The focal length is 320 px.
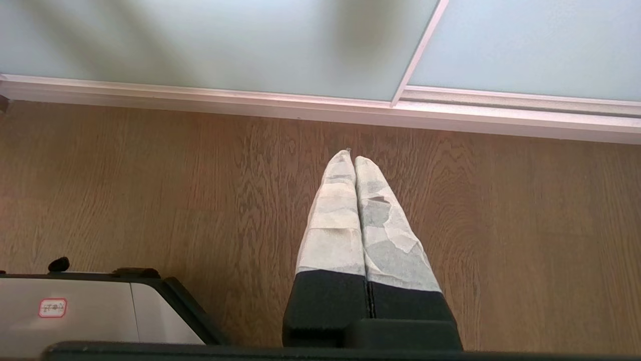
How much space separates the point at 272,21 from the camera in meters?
0.47

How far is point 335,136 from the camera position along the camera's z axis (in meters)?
0.75

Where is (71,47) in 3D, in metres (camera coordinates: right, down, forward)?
(-0.444, -0.236, 0.559)

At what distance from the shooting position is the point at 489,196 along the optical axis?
73.7 centimetres

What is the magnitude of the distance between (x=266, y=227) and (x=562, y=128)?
71.0cm

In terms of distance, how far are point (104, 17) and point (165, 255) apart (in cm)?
45.4

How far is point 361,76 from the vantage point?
59.5 centimetres

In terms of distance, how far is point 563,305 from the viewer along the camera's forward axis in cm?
70.3

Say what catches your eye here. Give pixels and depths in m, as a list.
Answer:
- wood floor (149, 190): 0.712 m
- small red-edged label (52, 307): 0.412 m

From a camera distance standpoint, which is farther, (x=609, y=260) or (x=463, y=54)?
(x=609, y=260)

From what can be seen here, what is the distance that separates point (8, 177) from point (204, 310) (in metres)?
0.54

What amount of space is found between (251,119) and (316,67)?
9.73 inches

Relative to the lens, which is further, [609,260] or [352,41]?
[609,260]

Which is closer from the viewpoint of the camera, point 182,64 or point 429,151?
point 182,64

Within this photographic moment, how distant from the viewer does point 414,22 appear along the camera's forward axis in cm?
45.2

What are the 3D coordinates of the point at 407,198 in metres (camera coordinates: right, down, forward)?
(0.190, 0.038, 0.728)

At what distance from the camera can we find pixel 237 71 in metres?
0.60

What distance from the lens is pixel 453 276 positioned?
70.1cm
